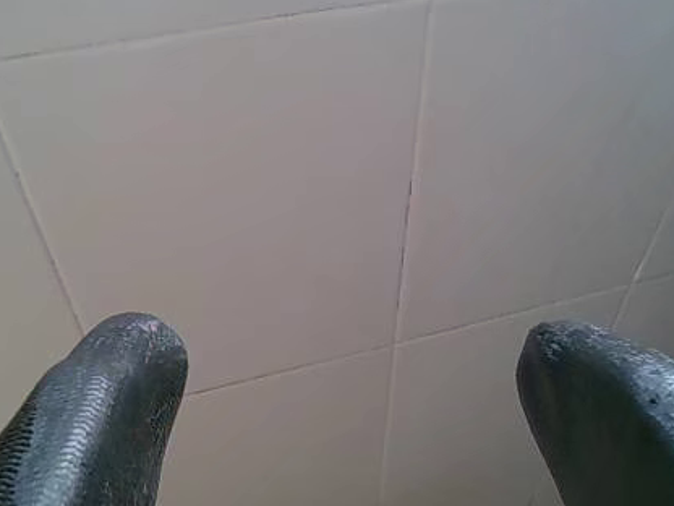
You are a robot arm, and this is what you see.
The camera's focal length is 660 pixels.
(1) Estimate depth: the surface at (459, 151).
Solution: 35.5cm
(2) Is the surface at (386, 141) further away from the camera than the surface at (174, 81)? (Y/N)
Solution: Y
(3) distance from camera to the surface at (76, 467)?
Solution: 6.1cm
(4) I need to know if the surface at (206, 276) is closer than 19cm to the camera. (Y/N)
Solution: N
